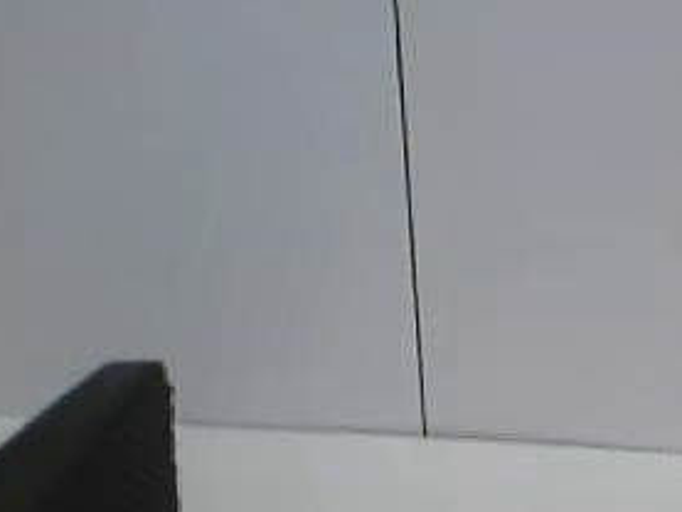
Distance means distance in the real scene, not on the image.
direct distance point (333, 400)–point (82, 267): 6.4 in.
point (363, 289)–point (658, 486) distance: 8.3 in.
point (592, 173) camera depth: 25.4 in.
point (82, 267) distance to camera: 29.4 in.
